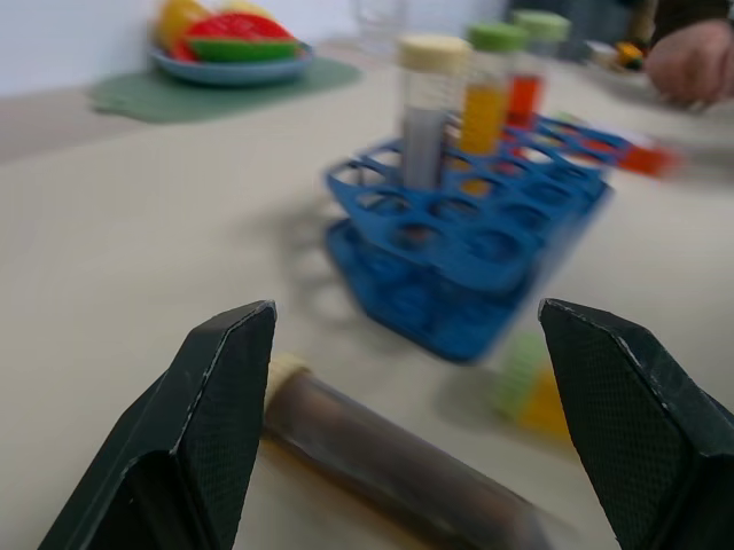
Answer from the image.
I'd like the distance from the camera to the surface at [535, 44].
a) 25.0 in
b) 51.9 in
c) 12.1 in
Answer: c
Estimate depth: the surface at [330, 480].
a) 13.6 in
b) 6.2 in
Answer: b
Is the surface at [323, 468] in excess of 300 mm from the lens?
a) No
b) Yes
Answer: a
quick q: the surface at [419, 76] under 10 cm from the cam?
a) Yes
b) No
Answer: b
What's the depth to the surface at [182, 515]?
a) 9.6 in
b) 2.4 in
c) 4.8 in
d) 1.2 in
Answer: b
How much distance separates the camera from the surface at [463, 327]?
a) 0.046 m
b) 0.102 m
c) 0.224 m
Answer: c
